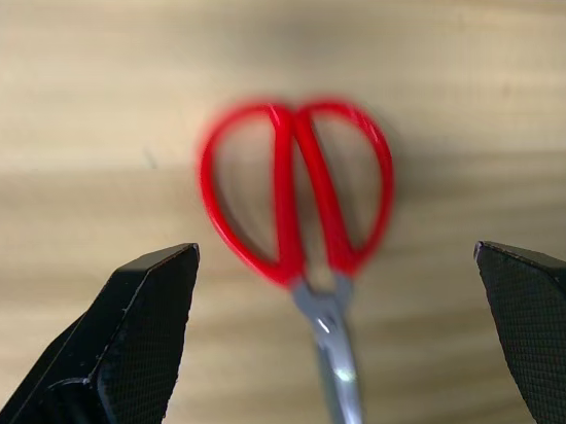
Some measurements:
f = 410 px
Q: Order the spot at (503,216) and the spot at (134,331) by distance to the camera: which is closest?
A: The spot at (134,331)
Q: Using depth, how far is the spot at (86,345) from the spot at (134,331)? (Unit: cm)
A: 0.8 cm
Q: Need the farther of the spot at (158,303) and the spot at (294,34) from the camera.
A: The spot at (294,34)
Q: What is the distance between the camera and the spot at (86,345)? (Unit: cm)
A: 6.2 cm
Q: How distant is the spot at (228,258) from the spot at (21,297)? (Unit: cm)
A: 8.0 cm
Q: How far is the spot at (21,297) from me, looking through this camera? (Unit: cm)
A: 15.7 cm
Q: I'd like the distance from the camera to the spot at (228,258). (Unit: cm)
A: 17.5 cm
